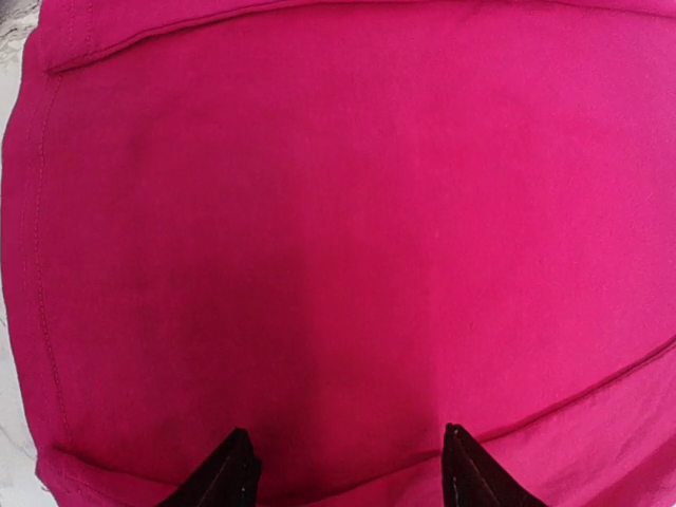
Looking at this photo, what's the depth of the spot at pixel (302,246) in centimeters?
approximately 9.9cm
Any idea how far the spot at pixel (531,64) is from the spot at pixel (255,278) in centimeters?
approximately 12.8cm
How far does the spot at pixel (570,48) lie from the point of view of this shot in centimeters?
approximately 11.6cm
